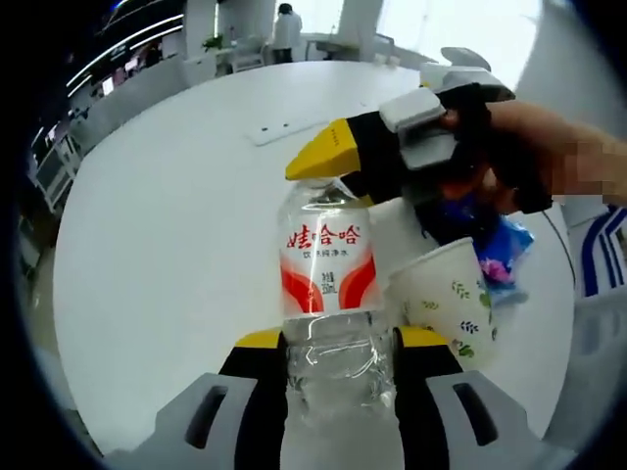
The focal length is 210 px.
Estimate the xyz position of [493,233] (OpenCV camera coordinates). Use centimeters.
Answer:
(16.7, -0.8, 17.2)

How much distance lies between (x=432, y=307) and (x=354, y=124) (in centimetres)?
10.3

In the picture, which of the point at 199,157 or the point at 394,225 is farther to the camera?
the point at 199,157

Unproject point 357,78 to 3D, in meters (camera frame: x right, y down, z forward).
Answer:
(0.076, -0.549, 0.539)

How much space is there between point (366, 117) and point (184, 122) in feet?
1.368

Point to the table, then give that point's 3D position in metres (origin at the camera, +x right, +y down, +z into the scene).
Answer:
[166,235], at (-0.171, -0.006, 0.159)

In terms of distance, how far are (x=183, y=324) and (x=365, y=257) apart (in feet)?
0.483

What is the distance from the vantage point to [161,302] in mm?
126

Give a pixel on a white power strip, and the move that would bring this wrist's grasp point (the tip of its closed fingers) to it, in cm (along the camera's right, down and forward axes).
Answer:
(284, 129), offset (-7.3, -22.0, 15.2)

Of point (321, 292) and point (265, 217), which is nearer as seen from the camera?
point (321, 292)

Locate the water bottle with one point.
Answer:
(327,295)

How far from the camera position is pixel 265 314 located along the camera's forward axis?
0.458 ft

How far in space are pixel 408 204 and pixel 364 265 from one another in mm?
145

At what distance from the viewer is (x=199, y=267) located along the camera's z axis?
0.490ft

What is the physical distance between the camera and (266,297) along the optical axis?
147mm

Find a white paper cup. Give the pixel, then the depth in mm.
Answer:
(446, 304), 97 mm

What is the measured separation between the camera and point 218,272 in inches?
5.93

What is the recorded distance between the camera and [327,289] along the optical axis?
3.72 inches

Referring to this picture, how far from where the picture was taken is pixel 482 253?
0.172m

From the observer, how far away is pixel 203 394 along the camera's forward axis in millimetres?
47

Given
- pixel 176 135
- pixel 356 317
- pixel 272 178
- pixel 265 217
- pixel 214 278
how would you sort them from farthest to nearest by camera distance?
pixel 176 135 > pixel 272 178 > pixel 265 217 > pixel 214 278 > pixel 356 317
